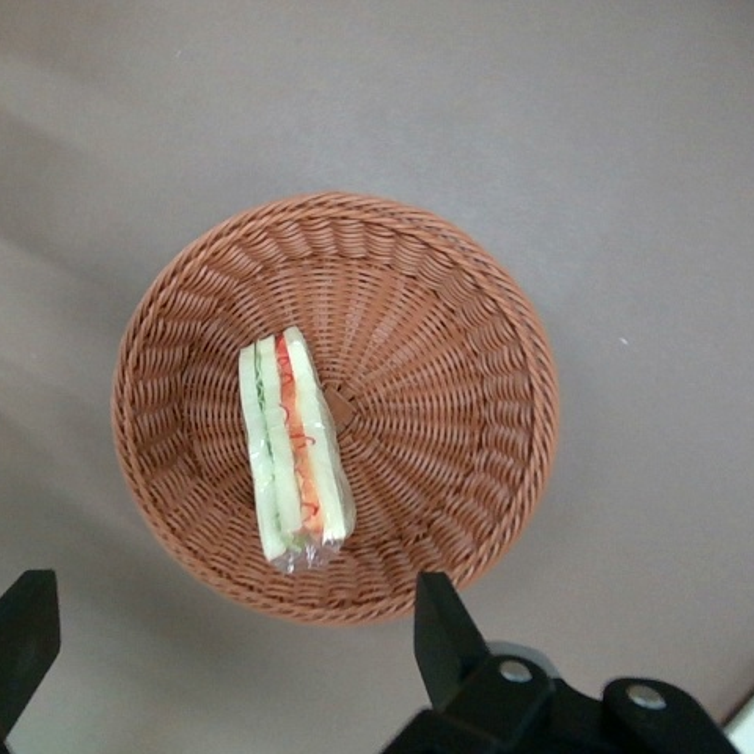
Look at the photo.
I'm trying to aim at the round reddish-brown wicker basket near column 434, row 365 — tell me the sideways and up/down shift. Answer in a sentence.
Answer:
The gripper is lined up with the round reddish-brown wicker basket once it moves 0.117 meters right and 0.022 meters up.
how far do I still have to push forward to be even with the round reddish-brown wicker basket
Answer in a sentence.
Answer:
Along the tool axis, the round reddish-brown wicker basket sits beyond the tool tip by 0.270 meters.
